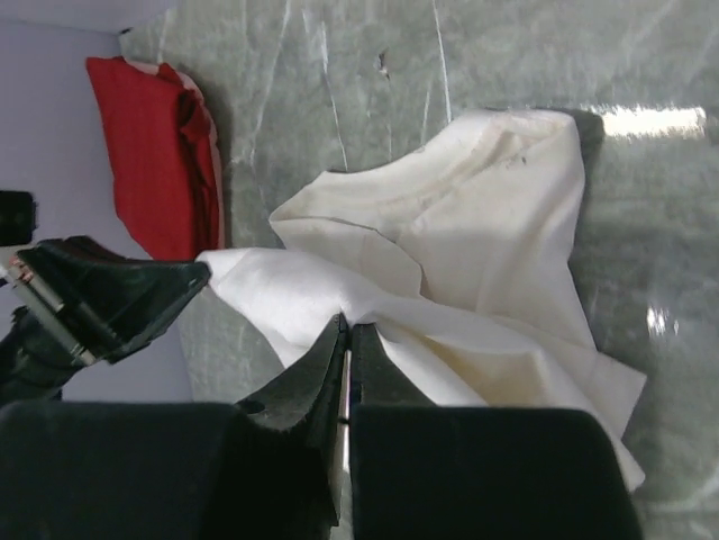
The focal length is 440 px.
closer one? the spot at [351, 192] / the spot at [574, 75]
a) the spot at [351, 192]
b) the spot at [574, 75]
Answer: b
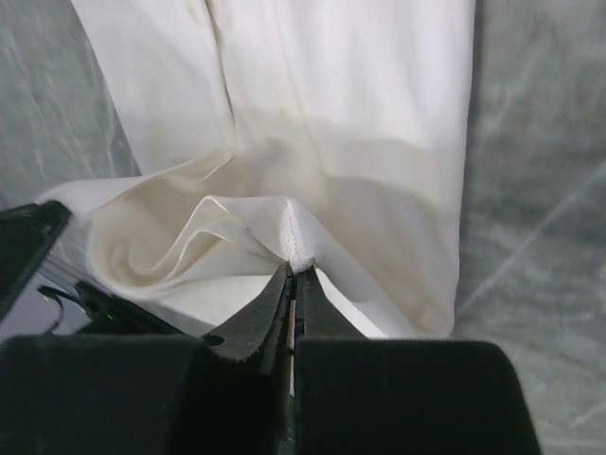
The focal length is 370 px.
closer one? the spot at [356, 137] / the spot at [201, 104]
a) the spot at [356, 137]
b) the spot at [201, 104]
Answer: a
